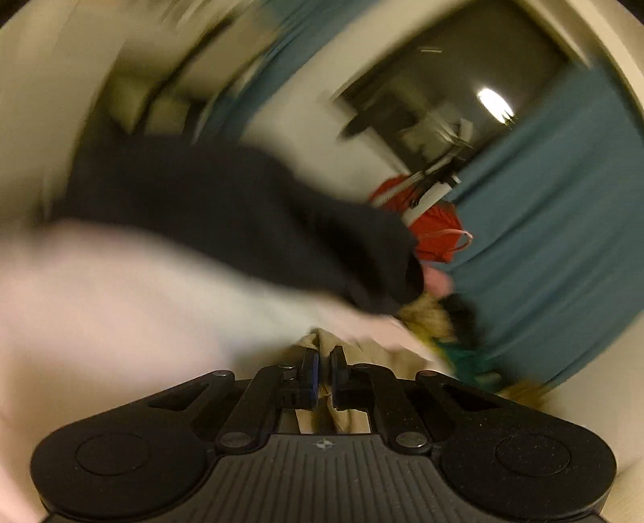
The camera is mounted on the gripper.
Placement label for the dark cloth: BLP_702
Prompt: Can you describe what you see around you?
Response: The view is tilted and blurry, showing what looks like a bedroom with a pale, bed-like surface and a large dark cloth lying across it. Tan fabric is bunched up at my gripper's fingers, and a red bag-like item sits further back. Behind them are blue curtains and a dark window with a bright light showing in it.

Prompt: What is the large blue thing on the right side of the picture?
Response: A curtain

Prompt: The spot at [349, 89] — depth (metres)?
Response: 1.45 m

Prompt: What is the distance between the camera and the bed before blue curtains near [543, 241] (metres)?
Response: 1.30 m

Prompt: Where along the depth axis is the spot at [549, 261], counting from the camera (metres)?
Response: 1.32 m

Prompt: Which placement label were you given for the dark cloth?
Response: BLP_702

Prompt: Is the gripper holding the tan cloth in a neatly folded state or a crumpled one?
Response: The tan cloth at the gripper is crumpled.

